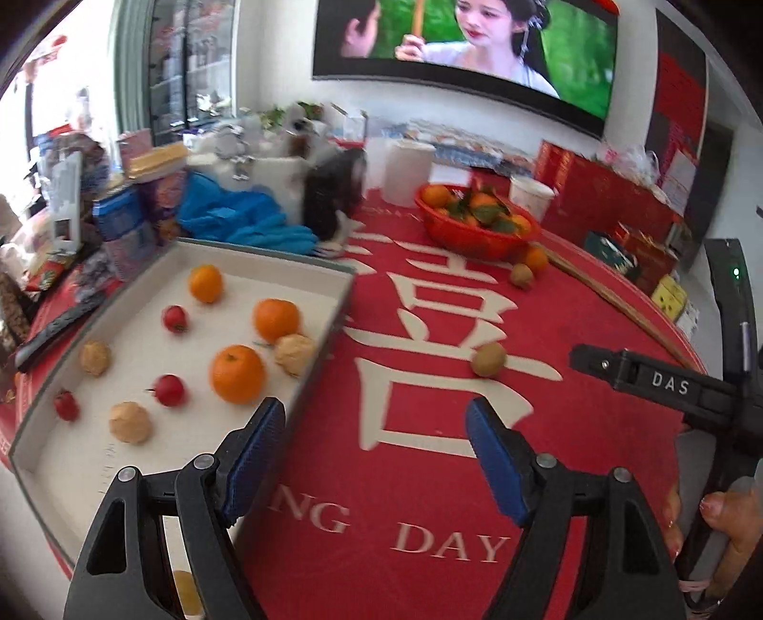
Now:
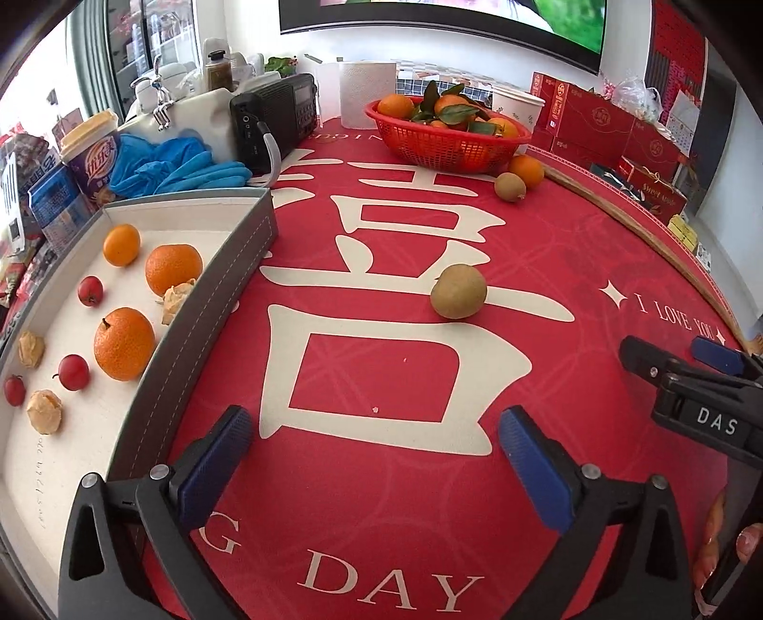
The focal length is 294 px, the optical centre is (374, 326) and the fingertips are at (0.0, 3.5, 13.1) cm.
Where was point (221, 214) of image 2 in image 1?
[312, 279]
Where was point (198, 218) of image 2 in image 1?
[288, 277]
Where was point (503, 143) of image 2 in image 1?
[520, 241]
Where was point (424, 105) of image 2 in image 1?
[462, 202]
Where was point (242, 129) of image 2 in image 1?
[311, 197]
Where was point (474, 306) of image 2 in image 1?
[497, 368]
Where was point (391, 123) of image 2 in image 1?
[435, 216]
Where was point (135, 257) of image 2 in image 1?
[220, 297]
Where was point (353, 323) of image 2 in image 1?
[418, 376]
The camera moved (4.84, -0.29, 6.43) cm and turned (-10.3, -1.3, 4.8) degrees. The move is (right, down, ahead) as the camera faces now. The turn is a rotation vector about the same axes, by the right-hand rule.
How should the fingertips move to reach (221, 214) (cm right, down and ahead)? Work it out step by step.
Match in image 1: (312, 279)
Lens distortion: too large to triangulate
Estimated depth ~ 17.7 cm
Right of the camera ~ -10.9 cm
Down from the camera ~ -7.9 cm
From the fingertips = (right, down, depth) - fingertips = (-10.9, -7.9, 17.7) - (0.0, 3.5, 13.1) = (-10.9, -11.4, 4.6) cm
Between the fingers? no
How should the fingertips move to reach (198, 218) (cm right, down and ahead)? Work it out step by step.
Match in image 1: (288, 277)
Lens distortion: too large to triangulate
Estimated depth ~ 18.2 cm
Right of the camera ~ -13.3 cm
Down from the camera ~ -8.1 cm
From the fingertips = (right, down, depth) - fingertips = (-13.3, -8.1, 18.2) - (0.0, 3.5, 13.1) = (-13.3, -11.6, 5.1) cm
Between the fingers? no
